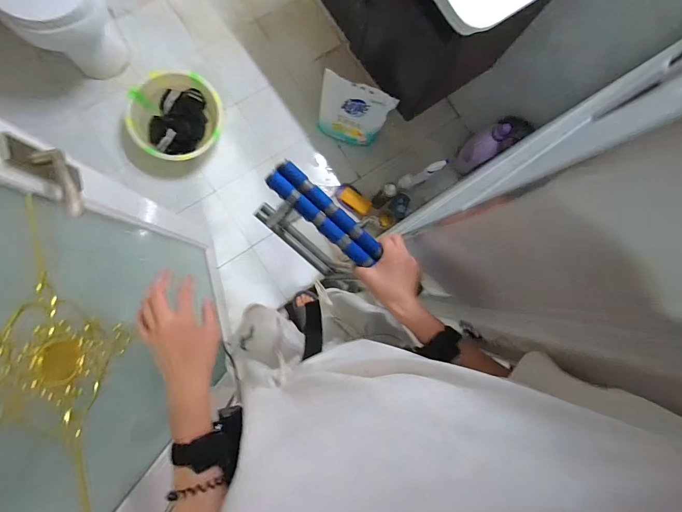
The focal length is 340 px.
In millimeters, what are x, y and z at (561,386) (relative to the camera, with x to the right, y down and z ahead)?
(183, 108, 278)

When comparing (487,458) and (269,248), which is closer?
(487,458)

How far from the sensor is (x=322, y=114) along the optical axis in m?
1.441

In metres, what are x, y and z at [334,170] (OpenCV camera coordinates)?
(-0.035, -0.433, 1.698)

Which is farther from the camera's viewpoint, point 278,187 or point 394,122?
point 394,122

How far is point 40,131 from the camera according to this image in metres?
1.332

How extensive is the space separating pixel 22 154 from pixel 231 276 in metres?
1.055

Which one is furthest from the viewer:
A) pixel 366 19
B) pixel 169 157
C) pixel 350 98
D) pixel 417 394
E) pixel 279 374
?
pixel 169 157

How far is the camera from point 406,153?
148.2 centimetres

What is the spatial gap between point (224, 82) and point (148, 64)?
0.355 meters

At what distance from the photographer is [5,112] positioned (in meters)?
1.284

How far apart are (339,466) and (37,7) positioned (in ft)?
6.087

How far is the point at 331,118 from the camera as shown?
4.754ft

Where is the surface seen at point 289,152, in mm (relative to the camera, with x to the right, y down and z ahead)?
(-234, -476, 1538)

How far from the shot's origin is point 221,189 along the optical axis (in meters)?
1.500

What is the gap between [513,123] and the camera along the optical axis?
4.210 ft

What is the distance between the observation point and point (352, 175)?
5.389 feet

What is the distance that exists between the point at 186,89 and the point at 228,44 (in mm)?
317

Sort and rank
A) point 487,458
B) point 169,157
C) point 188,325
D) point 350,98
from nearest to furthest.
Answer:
point 487,458
point 188,325
point 350,98
point 169,157

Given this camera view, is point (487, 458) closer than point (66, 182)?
Yes

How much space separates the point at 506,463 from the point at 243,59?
5.901 ft

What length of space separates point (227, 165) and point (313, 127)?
0.515m

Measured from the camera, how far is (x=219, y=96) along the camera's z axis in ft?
4.766
